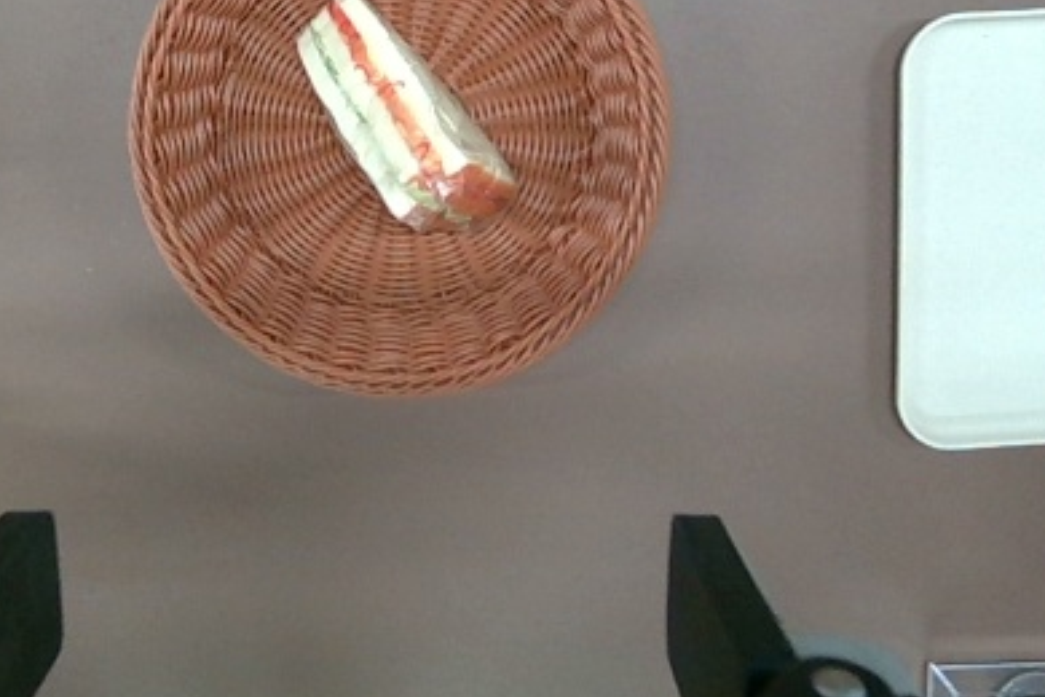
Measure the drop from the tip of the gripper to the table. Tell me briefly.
I'd estimate 18 inches.
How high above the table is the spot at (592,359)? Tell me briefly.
Its height is 0 inches.
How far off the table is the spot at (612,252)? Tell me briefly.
It's 2 inches up.
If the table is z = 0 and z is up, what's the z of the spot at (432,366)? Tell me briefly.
Its height is 2 inches.
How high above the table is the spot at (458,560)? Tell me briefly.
Its height is 0 inches.
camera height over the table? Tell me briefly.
The camera is at 24 inches.
